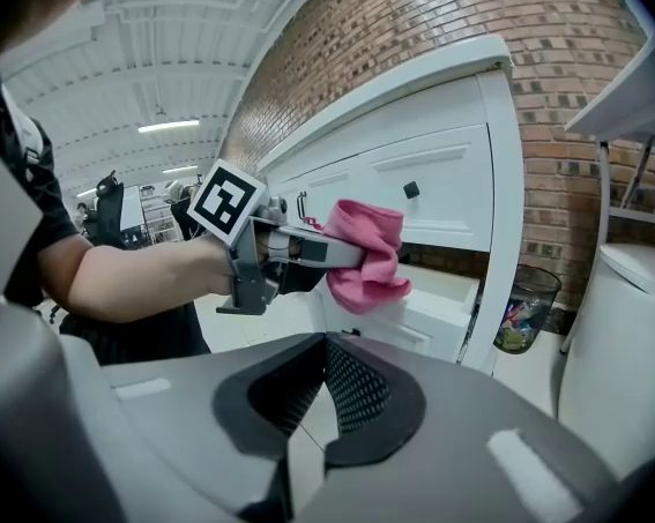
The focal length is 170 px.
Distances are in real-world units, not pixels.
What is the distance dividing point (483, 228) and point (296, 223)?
0.668 metres

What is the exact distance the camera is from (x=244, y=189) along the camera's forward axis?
0.142 meters

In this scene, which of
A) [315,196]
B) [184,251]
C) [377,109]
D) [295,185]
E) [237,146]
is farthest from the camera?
[237,146]

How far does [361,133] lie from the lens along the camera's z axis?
0.369m

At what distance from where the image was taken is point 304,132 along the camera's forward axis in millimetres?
465

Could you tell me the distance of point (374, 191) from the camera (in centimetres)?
40.2

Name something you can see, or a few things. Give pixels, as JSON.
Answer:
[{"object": "red brick wall", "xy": [555, 58]}, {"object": "dark waste bin", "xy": [522, 311]}]

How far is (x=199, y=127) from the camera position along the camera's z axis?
9.908ft

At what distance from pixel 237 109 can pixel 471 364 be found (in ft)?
13.623

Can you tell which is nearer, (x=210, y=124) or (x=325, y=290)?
(x=325, y=290)

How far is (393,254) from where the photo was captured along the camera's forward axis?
157 mm

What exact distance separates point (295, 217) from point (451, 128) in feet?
2.096

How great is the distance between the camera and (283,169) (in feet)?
2.311

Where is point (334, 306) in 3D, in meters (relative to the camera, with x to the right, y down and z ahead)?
(0.012, 0.080, 0.305)

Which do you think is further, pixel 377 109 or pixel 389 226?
pixel 377 109

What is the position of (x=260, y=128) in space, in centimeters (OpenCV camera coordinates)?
(-85.1, -167.6, 178.3)

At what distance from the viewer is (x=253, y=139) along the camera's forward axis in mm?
2031

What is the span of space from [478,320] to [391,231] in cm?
31.3
